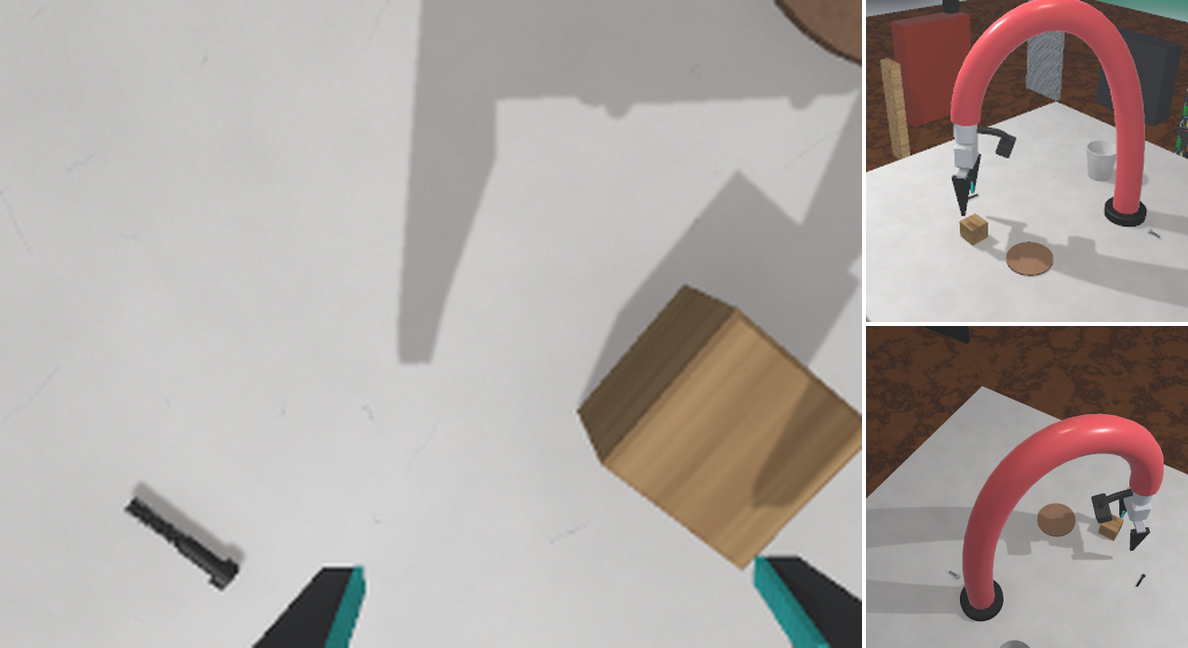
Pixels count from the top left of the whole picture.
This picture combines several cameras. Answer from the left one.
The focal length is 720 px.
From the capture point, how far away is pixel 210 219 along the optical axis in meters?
0.177

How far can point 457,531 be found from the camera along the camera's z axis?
0.613 ft

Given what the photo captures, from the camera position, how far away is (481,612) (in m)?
0.190

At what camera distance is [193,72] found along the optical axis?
0.564 ft

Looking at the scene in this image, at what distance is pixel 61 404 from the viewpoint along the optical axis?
7.37 inches

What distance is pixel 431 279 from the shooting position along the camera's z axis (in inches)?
6.93

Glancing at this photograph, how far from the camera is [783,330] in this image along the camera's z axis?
0.172 meters

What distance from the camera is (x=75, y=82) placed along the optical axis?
0.571ft
